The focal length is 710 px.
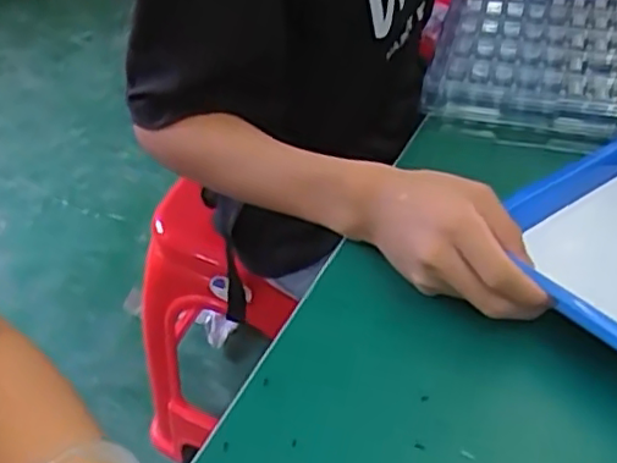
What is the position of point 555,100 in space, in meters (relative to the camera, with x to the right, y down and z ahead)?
(0.201, -0.107, 0.594)

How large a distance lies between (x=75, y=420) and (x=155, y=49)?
345 mm

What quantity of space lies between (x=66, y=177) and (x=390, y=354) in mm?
1377

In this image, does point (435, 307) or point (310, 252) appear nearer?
point (435, 307)

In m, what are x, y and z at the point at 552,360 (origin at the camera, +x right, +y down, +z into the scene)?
(0.146, 0.078, 0.431)

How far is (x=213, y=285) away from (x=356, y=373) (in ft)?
1.558

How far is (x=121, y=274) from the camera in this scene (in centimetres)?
139.3

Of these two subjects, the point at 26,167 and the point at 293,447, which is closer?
the point at 293,447

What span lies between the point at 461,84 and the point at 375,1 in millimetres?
107

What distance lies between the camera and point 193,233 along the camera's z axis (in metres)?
0.870

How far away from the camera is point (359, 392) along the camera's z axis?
0.429m

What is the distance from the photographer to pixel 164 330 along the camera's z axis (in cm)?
98.8

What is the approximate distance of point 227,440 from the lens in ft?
1.331

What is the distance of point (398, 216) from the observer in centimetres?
47.5

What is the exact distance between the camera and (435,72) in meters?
0.616

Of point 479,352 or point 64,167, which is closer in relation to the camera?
point 479,352

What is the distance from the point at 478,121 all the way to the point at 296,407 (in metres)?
0.310

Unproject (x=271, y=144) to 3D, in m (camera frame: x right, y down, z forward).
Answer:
(-0.029, -0.067, 0.552)

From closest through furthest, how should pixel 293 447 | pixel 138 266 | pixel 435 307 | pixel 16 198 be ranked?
1. pixel 293 447
2. pixel 435 307
3. pixel 138 266
4. pixel 16 198

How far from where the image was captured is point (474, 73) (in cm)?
62.5

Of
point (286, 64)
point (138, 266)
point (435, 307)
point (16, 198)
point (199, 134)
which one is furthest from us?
point (16, 198)

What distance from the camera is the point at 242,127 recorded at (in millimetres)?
574

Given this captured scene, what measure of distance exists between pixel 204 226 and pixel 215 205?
29mm
